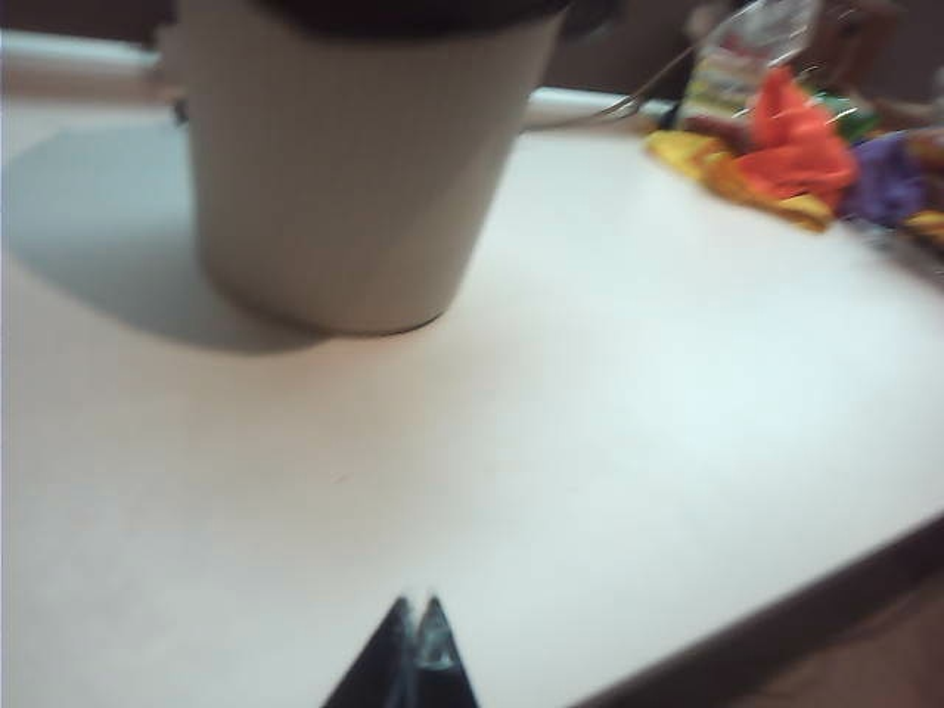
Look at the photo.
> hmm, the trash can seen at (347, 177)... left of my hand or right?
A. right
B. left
B.
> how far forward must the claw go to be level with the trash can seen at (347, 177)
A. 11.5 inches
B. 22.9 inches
A.
